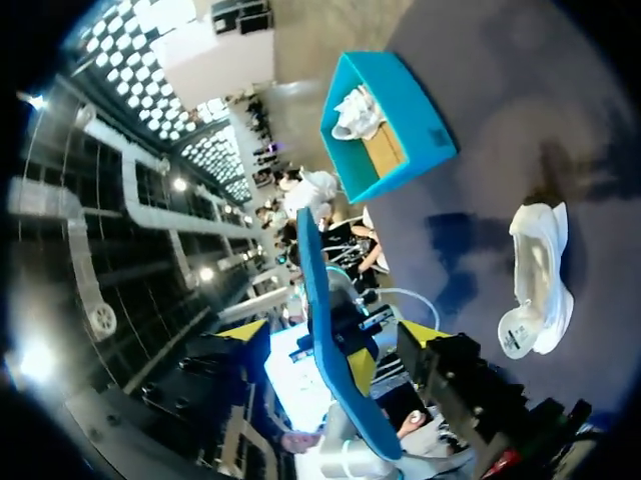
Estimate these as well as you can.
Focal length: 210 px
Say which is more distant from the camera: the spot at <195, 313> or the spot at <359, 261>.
The spot at <195, 313>
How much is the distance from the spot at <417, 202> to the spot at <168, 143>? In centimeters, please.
802cm
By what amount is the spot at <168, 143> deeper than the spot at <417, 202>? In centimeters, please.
429cm
